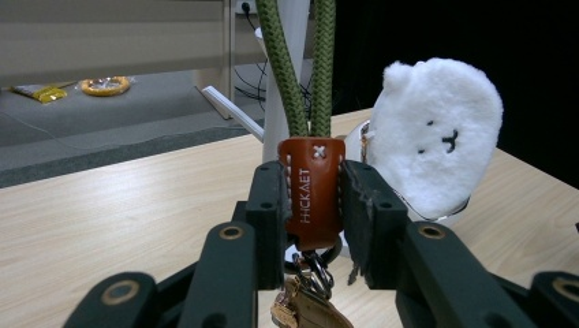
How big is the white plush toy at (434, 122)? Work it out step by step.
Actual size ≈ 13.4 cm
Edges: (409, 205), (454, 61)
Size in the image = √((454 − 409)² + (205 − 61)²) = 151 px
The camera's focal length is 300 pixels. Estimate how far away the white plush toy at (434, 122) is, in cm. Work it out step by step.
Depth = focal length × actual size ÷ size in the image = 300 × 13.4 ÷ 151 = 26.6 cm
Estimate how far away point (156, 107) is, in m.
1.818
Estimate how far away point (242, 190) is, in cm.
36.3
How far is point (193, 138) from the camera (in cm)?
160.0
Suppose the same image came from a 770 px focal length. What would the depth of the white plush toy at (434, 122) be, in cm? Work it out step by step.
Depth = focal length × actual size ÷ size in the image = 770 × 13.4 ÷ 151 = 68.3 cm
